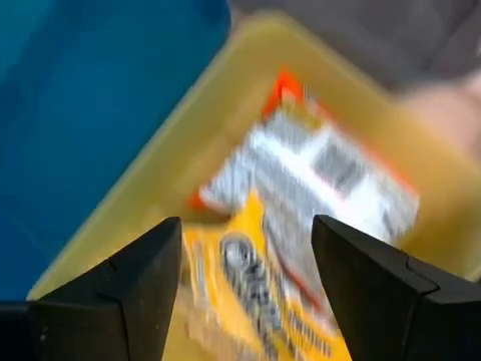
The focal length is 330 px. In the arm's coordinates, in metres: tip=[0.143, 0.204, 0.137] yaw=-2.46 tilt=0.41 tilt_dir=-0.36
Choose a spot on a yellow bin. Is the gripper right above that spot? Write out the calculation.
Yellow bin: pixel (470, 214)
Where the gripper would land: (275, 205)
Gap right in the image ≈ 0.117 m
Gap up in the image ≈ -0.003 m
Image right, in the arm's axes = (cos(yaw), sin(yaw)) = (cos(-2.46), sin(-2.46)) = (-0.777, -0.630)
Image up, in the arm's axes = (-sin(yaw), cos(yaw)) = (0.630, -0.777)
Move = gap right · image right + gap up · image up = 0.117 · (-0.777, -0.630) + (-0.003) · (0.630, -0.777) = (-0.093, -0.071) m
New position = tip + move = (0.143, 0.204) + (-0.093, -0.071) = (0.050, 0.133) m
Distance to move = √((-0.093)² + (-0.071)²) = 0.117 m
Lined up (within 0.02 m)? 0.117 ≥ 0.02, so no
